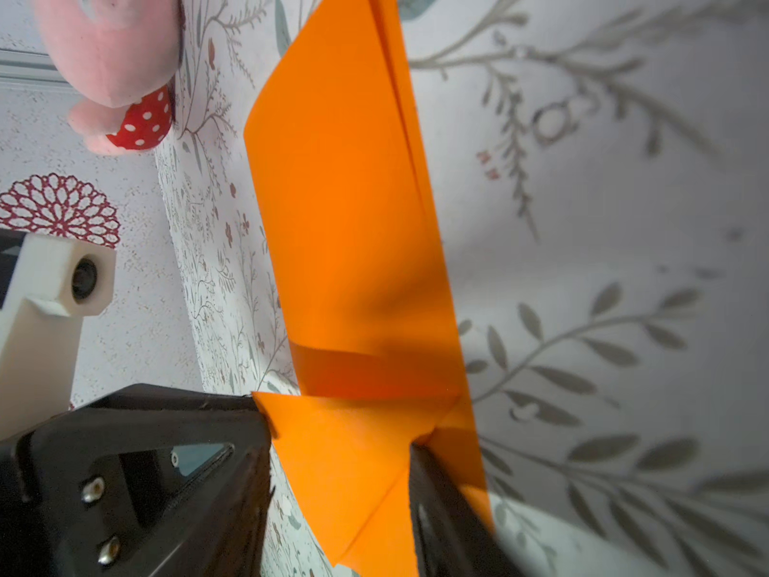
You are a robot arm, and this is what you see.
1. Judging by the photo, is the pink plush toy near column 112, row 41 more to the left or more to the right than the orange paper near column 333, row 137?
left
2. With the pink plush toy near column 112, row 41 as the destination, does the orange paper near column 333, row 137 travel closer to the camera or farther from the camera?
farther
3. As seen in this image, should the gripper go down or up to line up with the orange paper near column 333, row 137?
up
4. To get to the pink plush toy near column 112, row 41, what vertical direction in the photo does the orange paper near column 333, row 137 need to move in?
up
